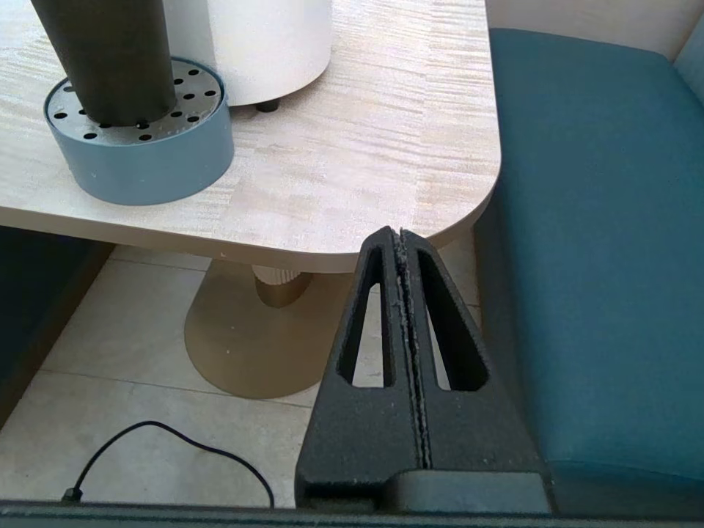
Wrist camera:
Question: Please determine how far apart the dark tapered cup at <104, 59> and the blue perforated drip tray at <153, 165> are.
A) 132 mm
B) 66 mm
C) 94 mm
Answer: B) 66 mm

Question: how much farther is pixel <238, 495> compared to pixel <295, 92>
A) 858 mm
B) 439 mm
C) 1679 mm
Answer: B) 439 mm

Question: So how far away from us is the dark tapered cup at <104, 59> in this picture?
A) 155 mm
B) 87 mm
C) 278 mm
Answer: C) 278 mm

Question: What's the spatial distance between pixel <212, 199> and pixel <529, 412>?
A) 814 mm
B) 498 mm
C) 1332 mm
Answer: B) 498 mm

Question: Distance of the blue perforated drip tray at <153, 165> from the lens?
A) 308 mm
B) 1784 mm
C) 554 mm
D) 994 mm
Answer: A) 308 mm

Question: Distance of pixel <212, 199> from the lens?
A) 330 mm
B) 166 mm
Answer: A) 330 mm

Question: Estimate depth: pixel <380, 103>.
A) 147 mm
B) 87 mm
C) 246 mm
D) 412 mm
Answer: D) 412 mm

